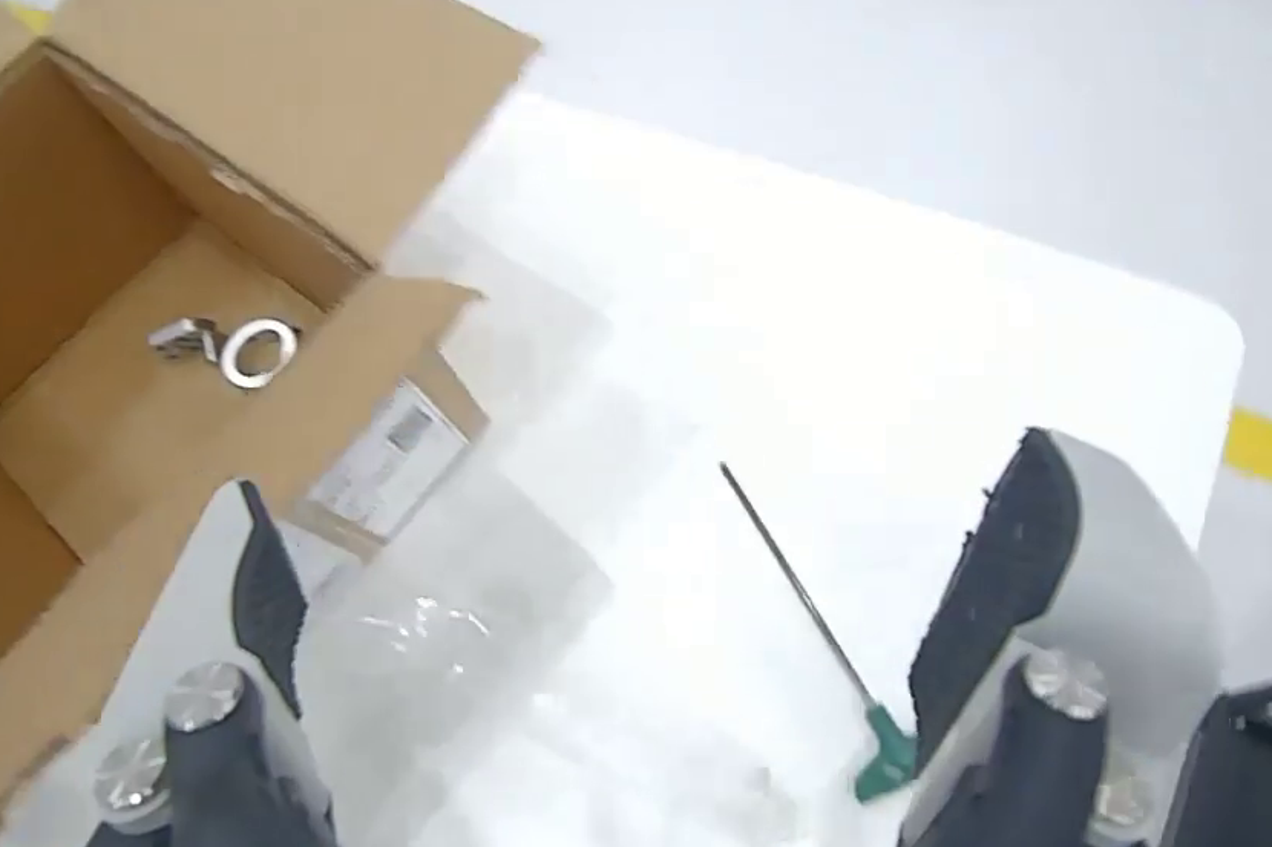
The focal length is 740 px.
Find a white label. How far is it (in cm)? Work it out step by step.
Pixel: (390, 470)
Opposite edges: (345, 519), (438, 408)
Apparent size = √((438 − 345)² + (519 − 408)²) = 145 px
True size ≈ 7.3 cm
Distance = focal length × true size / apparent size = 740 × 7.3 / 145 = 37.3 cm
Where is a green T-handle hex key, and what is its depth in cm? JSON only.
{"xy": [892, 768], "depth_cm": 34.2}
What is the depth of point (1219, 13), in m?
1.332
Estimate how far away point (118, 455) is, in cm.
47.0
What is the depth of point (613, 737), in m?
0.376
